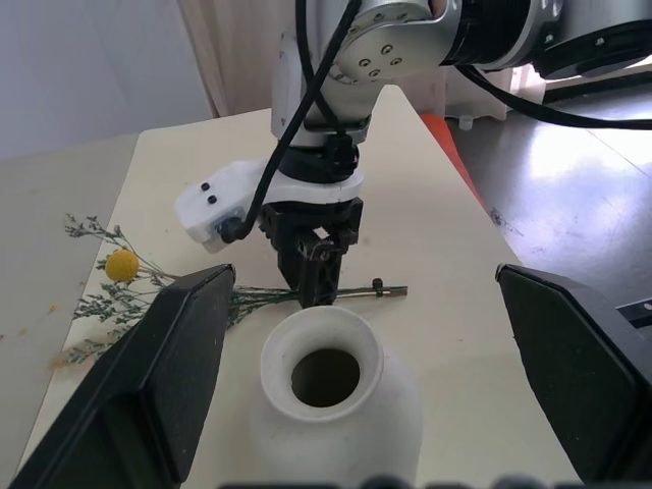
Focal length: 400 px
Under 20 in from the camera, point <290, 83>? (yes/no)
Yes.

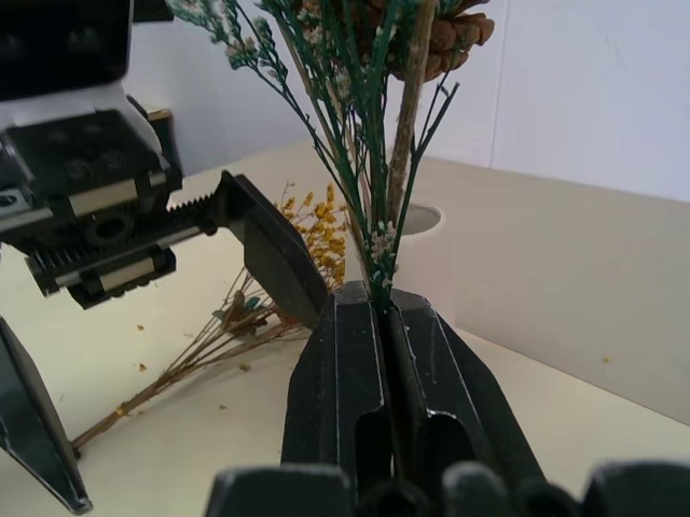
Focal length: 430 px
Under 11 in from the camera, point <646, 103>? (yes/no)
No.

